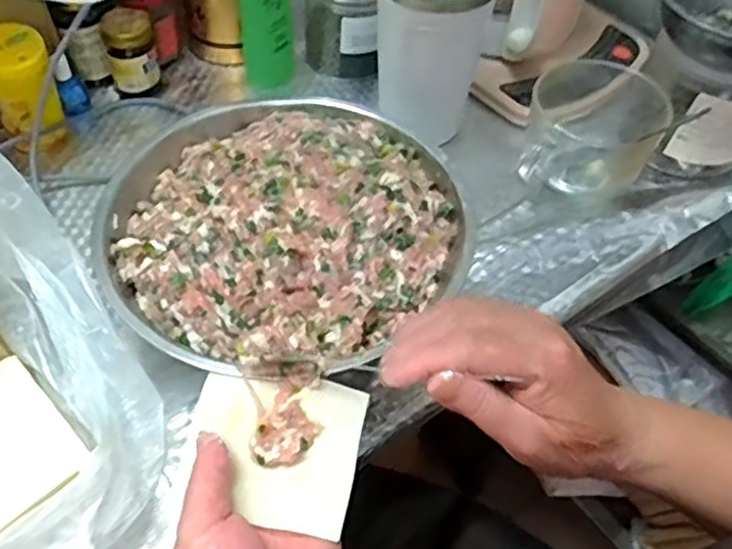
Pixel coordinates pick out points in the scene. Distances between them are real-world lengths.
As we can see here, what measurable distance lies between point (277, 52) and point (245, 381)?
363mm

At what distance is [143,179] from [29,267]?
0.11 metres

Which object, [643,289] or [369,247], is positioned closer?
[369,247]

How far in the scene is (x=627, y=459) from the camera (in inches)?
13.40

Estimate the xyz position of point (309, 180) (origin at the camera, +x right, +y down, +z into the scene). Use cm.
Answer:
(-3.7, -6.2, 46.4)

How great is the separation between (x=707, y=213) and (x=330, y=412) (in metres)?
0.37

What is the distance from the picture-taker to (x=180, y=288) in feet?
1.38

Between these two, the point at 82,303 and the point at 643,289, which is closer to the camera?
the point at 82,303

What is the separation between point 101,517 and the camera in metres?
0.35

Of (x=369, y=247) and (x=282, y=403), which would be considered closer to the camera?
(x=282, y=403)

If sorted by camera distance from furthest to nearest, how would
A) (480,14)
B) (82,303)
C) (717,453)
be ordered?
(480,14) → (82,303) → (717,453)

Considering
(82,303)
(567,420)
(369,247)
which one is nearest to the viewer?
(567,420)

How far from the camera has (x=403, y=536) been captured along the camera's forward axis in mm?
617

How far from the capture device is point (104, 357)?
0.40 meters

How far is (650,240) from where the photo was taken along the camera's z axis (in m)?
0.54

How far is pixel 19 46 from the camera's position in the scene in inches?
20.31

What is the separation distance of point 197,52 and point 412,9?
253 millimetres

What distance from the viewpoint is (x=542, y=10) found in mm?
561

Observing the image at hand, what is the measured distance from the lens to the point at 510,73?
641mm

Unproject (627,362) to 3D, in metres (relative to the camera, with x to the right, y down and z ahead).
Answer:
(0.296, 0.100, 0.819)

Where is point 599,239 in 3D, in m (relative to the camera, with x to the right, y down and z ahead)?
(0.175, -0.026, 0.542)

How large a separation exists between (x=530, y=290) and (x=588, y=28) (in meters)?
0.35
